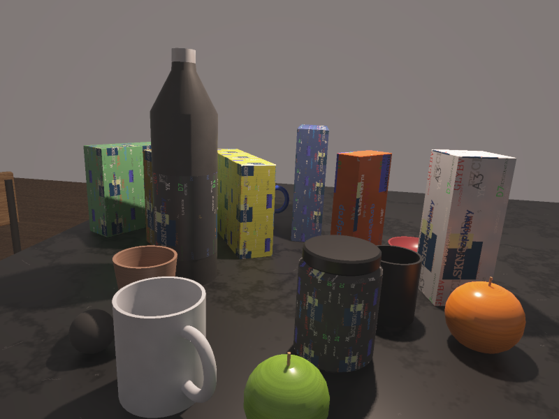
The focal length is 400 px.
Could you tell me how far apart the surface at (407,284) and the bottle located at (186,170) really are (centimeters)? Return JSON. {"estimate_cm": 30.3}
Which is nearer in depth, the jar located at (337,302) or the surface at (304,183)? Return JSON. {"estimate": "jar located at (337,302)"}
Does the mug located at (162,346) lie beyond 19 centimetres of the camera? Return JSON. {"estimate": true}
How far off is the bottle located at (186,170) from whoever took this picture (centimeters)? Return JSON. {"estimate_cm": 50.3}
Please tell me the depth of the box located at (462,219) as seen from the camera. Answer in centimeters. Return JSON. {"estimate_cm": 49.6}
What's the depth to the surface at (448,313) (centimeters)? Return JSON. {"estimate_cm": 42.9}
